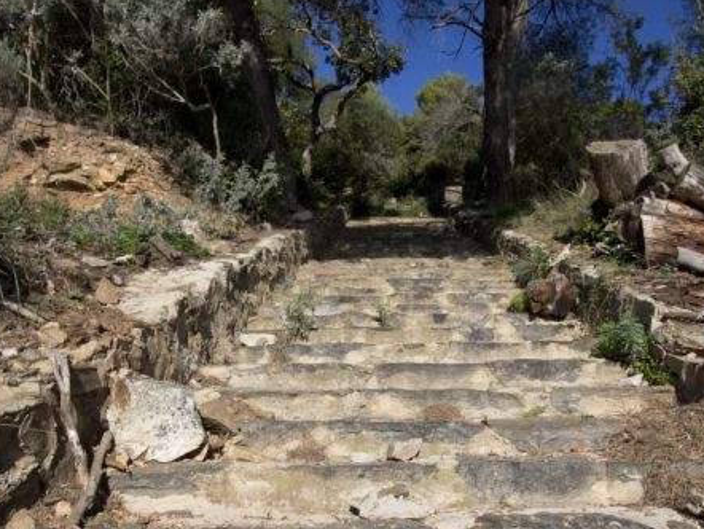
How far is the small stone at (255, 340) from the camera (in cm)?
519.1
